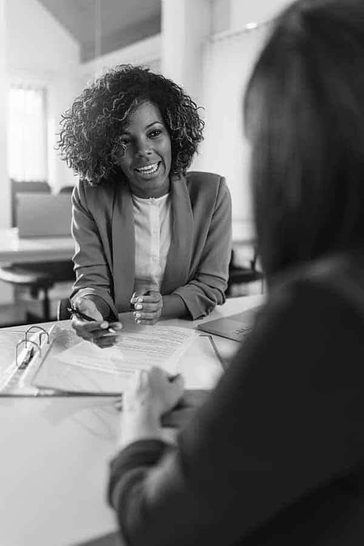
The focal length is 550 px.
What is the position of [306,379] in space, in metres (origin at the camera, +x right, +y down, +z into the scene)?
(0.09, 0.08, 0.40)

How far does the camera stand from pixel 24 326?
4.48 ft

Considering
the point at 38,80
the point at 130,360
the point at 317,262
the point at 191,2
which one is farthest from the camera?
the point at 38,80

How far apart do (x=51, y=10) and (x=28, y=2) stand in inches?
10.0

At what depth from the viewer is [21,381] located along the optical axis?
993mm

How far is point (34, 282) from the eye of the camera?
310 cm

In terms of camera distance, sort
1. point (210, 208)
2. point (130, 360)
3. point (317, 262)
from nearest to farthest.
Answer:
1. point (317, 262)
2. point (130, 360)
3. point (210, 208)

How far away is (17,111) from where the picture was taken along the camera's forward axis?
6176 millimetres

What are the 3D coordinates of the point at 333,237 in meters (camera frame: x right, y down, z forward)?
(0.12, -0.03, 0.45)

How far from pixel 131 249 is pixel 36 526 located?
40.8 inches

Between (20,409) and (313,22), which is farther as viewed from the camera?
(20,409)

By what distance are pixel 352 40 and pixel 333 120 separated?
0.07 m

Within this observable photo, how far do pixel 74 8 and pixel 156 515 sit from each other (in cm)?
629

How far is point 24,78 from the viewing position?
6055 mm

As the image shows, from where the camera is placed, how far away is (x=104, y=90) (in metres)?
1.60

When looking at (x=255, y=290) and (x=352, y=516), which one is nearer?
(x=352, y=516)

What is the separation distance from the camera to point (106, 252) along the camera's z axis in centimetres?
157

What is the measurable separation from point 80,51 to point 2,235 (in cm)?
405

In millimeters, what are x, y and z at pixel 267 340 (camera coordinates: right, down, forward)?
(65, 51, 414)

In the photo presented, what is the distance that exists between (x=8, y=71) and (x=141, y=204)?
16.3ft

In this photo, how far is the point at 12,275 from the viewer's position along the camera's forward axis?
3189 millimetres

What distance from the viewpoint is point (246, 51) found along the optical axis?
4520 mm

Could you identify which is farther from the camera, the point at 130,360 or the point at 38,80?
the point at 38,80
